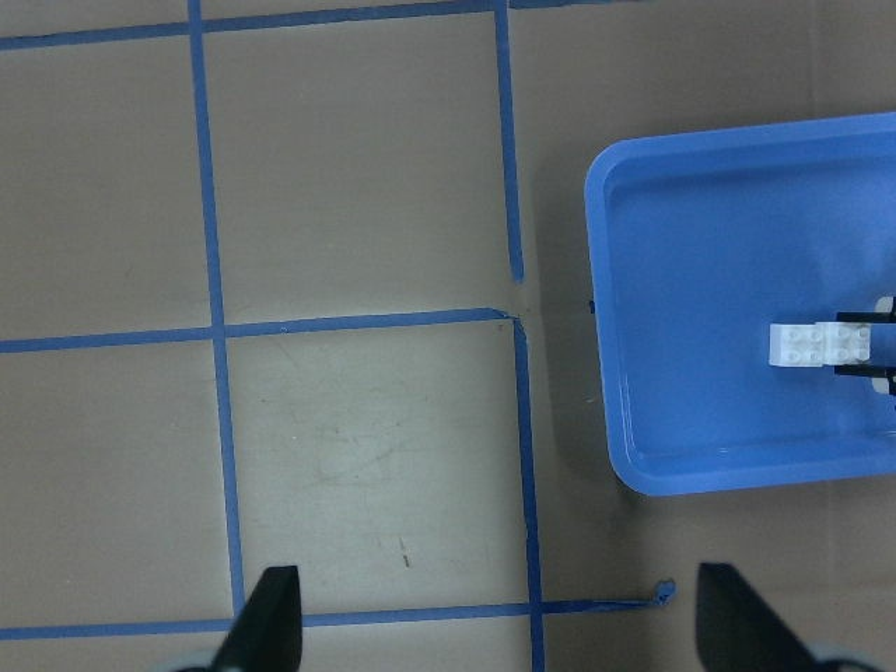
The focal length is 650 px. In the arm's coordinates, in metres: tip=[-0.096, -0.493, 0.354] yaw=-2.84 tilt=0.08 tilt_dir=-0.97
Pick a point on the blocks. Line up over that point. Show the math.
Blocks: pixel (819, 342)
Where the gripper would land: (478, 398)
Gap right in the picture ≈ 0.258 m
Gap up in the picture ≈ 0.044 m
Picture right, in the arm's axes = (cos(yaw), sin(yaw)) = (cos(-2.84), sin(-2.84)) = (-0.955, -0.297)
Picture up, in the arm's axes = (-sin(yaw), cos(yaw)) = (0.297, -0.955)
Move = gap right × picture right + gap up × picture up = 0.258 × (-0.955, -0.297) + 0.044 × (0.297, -0.955) = (-0.233, -0.119) m
New position = tip + move = (-0.096, -0.493) + (-0.233, -0.119) = (-0.329, -0.612) m
Length of the move = √((-0.233)² + (-0.119)²) = 0.262 m
Lined up before moving (within 0.02 m)? 0.262 ≥ 0.02, so no
